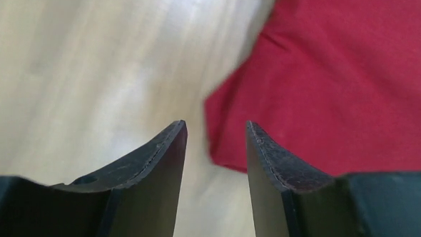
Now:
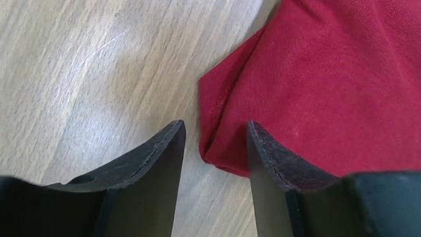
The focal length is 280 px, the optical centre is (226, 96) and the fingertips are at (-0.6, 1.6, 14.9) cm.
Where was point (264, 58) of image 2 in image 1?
[249, 80]
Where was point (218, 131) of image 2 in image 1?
[220, 139]
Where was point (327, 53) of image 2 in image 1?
[296, 72]
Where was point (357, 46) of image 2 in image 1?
[318, 64]
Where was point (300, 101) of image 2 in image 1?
[281, 110]
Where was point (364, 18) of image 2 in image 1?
[319, 44]
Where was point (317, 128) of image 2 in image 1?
[298, 131]
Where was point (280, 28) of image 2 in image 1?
[258, 58]
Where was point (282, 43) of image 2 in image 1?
[261, 68]
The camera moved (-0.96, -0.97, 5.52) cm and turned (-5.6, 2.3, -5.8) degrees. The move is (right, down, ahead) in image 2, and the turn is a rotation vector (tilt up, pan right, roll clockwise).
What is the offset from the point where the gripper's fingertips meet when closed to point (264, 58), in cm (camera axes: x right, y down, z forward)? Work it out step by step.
Same point in image 1: (249, 80)
Lens distortion: small
Corrected for the turn = (249, 80) rotated by (5.6, -2.3, 5.8) degrees = (241, 54)
Parallax in x = 241 - 264 = -23 px
Pixels from centre = 241 - 226 = 15 px
Depth = (focal length * move right - pixels from centre * move ahead) / parallax = (280 * (-0.96) - 15 * 5.52) / (-23) = (-268.8 - 82.8) / (-23) = -351.6 / (-23) = 15.3 cm
Right of the camera = (x - centre x) * depth / focal length = (264 - 226) * 15.3 / 280 = 2.1 cm
Down from the camera = (y - centre y) * depth / focal length = (58 - 96) * 15.3 / 280 = -2.1 cm
Offset = (right, down, depth) - fingertips = (2.1, -2.1, 15.3) - (-0.6, 1.6, 14.9) = (2.7, -3.7, 0.4) cm
Between the fingers? no
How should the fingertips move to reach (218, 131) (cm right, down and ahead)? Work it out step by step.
Same point in image 1: (220, 139)
Lens distortion: small
Corrected for the turn = (220, 139) rotated by (5.6, -2.3, 5.8) degrees = (206, 110)
Parallax in y = 110 - 131 = -21 px
Pixels from centre = 110 - 96 = 14 px
Depth = (focal length * move down - pixels from centre * move ahead) / parallax = (280 * (-0.97) - 14 * 5.52) / (-21) = (-271.6 - 77.28) / (-21) = -348.88 / (-21) = 16.6 cm
Right of the camera = (x - centre x) * depth / focal length = (218 - 226) * 16.6 / 280 = -0.5 cm
Down from the camera = (y - centre y) * depth / focal length = (131 - 96) * 16.6 / 280 = 2.1 cm
Offset = (right, down, depth) - fingertips = (-0.5, 2.1, 16.6) - (-0.6, 1.6, 14.9) = (0.1, 0.5, 1.7) cm
Between the fingers? maybe
